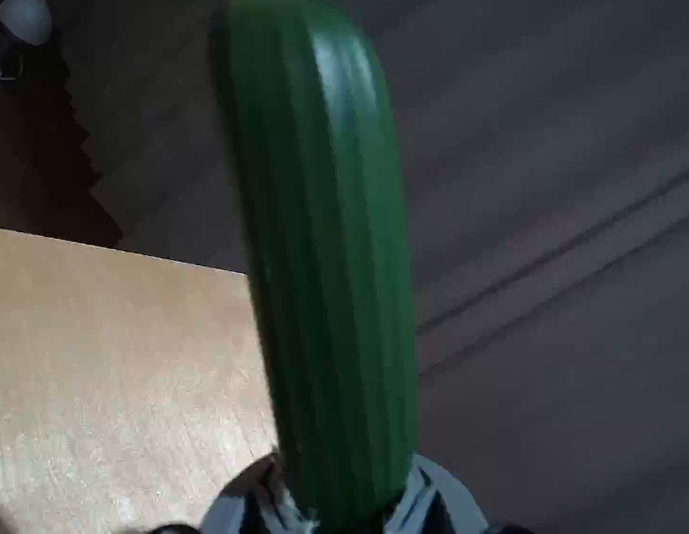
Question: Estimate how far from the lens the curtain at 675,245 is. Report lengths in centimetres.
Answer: Somewhere near 86 cm.

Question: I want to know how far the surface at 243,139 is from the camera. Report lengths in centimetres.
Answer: Somewhere near 7 cm.

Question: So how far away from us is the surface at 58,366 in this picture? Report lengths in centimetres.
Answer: Approximately 20 cm.

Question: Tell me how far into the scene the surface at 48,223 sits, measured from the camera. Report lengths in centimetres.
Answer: Maybe 116 cm.

